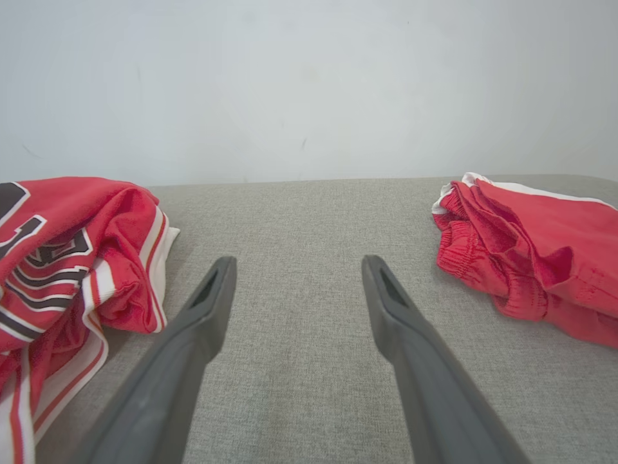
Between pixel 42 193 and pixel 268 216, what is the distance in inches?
7.14

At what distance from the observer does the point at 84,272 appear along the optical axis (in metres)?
0.18

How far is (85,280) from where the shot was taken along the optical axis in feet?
0.57

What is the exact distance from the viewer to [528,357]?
0.590 ft

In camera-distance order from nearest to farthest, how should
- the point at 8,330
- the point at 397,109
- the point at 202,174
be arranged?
1. the point at 8,330
2. the point at 397,109
3. the point at 202,174

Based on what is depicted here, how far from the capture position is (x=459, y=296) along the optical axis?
216 mm

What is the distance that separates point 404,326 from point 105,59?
62.2cm

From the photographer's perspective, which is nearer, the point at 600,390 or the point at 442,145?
the point at 600,390

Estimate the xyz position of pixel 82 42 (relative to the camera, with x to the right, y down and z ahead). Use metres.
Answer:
(-0.359, -0.302, 0.482)

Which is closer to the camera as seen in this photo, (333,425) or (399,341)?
(399,341)

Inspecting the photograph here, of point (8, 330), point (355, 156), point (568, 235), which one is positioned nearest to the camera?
point (8, 330)

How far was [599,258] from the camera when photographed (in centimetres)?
18.4

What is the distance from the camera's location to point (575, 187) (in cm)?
36.8

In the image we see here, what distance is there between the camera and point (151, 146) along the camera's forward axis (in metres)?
0.57

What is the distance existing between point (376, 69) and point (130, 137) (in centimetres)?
44.0

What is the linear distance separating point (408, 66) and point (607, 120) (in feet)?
1.03

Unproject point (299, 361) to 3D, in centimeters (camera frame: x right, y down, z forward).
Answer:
(-0.6, 7.7, 18.8)

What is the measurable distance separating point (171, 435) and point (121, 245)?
16.9 cm

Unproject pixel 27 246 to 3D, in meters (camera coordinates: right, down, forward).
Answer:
(-0.146, 0.008, 0.158)

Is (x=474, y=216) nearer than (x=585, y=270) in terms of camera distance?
No

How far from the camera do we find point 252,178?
22.90 inches

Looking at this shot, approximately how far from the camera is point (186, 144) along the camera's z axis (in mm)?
559

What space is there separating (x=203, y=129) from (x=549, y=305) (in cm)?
53.0
